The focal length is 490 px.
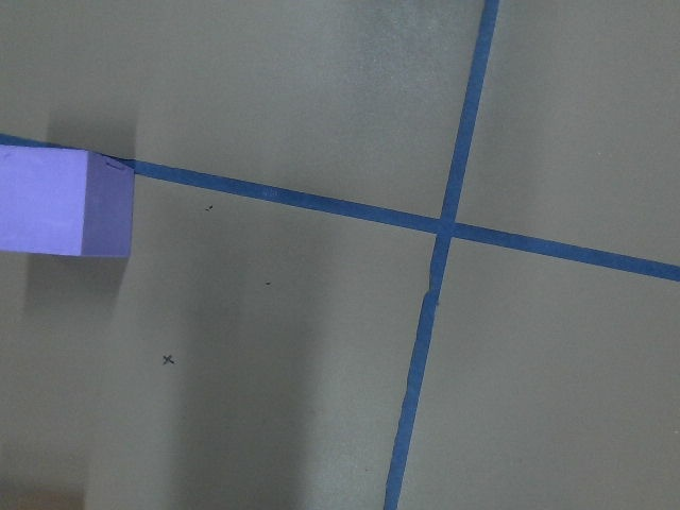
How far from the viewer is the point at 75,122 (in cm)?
33.4

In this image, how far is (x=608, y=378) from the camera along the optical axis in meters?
0.328

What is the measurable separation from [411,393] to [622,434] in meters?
0.143

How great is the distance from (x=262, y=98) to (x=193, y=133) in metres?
0.053

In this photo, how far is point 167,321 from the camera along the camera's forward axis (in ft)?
1.091

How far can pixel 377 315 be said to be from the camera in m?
0.331

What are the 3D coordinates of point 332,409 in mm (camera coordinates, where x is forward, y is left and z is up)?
(330, 6, -105)

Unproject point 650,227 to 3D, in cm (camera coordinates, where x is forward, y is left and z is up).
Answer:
(32.8, -20.7, 1.7)

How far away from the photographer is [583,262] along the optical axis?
328 mm

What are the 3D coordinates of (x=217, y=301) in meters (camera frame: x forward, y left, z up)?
(0.332, 0.084, -0.032)

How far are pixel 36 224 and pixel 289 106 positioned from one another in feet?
0.555

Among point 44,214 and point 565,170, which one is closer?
point 44,214

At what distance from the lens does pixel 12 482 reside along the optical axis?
1.092 ft

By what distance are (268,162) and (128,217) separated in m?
0.101

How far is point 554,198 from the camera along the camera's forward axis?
329 millimetres

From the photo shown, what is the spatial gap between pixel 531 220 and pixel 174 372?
0.857 feet

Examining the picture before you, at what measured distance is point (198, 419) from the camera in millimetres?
332

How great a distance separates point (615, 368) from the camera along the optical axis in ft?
1.076

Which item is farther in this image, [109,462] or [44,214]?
[109,462]

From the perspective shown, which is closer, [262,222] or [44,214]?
[44,214]

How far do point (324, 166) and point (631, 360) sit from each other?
244 mm
